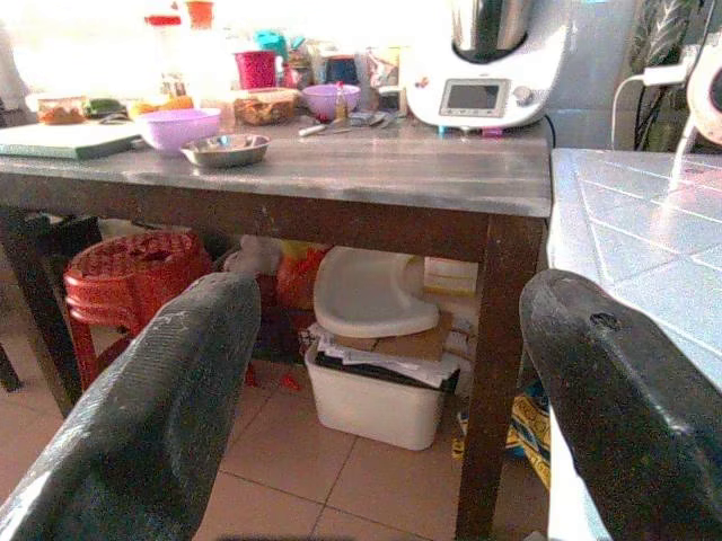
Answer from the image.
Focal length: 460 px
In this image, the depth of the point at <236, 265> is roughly 1197 millimeters.
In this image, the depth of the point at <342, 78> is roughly 1102 millimeters.
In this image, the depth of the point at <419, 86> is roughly 850 millimeters.
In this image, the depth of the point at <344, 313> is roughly 972 millimeters.
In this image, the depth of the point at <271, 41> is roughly 1118 millimeters.
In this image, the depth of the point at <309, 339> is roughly 1144 millimeters.
